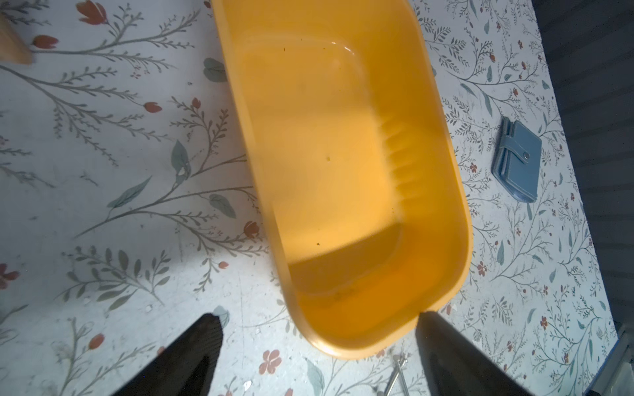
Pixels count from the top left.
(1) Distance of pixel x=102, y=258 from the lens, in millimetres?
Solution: 133 mm or so.
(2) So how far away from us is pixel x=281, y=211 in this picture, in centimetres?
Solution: Approximately 18.1 cm.
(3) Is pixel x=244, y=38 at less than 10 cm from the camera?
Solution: No.
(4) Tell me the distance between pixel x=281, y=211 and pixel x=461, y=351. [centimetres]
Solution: Around 13.8 cm, point to point.
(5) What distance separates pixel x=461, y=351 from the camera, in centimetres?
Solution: I'd estimate 7.0 cm.
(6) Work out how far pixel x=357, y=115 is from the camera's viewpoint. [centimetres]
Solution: It's about 22.6 cm away.
